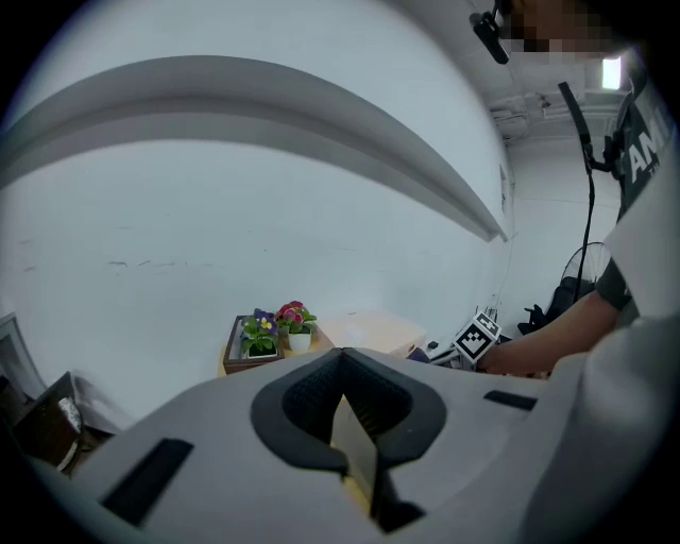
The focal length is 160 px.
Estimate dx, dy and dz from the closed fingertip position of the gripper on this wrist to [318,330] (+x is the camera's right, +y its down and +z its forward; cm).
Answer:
(-7.8, 13.4, 37.9)

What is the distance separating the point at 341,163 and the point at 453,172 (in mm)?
536

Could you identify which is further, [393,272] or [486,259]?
[486,259]

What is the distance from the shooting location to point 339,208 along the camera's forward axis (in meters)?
0.511

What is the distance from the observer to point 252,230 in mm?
400

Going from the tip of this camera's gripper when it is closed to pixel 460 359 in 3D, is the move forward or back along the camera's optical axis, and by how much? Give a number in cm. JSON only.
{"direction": "forward", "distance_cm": 15.1}

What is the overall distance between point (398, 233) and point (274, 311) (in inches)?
22.83

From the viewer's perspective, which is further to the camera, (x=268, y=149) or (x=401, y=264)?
(x=401, y=264)

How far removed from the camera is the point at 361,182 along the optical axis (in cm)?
52.9

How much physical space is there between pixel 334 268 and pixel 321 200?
0.227 meters

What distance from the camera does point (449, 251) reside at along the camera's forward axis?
3.077 feet

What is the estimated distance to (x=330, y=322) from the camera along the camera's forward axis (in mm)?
527

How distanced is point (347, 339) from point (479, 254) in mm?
1654

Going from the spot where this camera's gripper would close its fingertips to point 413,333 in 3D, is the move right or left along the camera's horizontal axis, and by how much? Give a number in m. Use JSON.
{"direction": "right", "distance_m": 0.237}

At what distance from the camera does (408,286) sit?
2.525ft

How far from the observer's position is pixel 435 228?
0.803 meters

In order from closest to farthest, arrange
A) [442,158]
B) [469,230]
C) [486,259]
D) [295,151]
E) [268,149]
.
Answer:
[268,149] → [295,151] → [442,158] → [469,230] → [486,259]

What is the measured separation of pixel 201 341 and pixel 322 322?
392mm

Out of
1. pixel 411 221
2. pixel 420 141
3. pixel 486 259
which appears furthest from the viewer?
pixel 486 259

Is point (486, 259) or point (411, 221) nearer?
point (411, 221)

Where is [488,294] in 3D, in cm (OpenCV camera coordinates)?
(215.4, 33.1, 183.9)

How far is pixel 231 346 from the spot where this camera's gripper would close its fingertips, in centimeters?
33.4

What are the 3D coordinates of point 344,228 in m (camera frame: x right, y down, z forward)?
(0.015, -0.148, 0.536)

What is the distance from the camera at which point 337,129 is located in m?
0.438

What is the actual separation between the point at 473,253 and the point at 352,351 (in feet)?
5.318

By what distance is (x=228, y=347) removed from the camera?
0.291 m

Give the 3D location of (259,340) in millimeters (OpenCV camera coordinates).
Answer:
(-177, 150, 315)
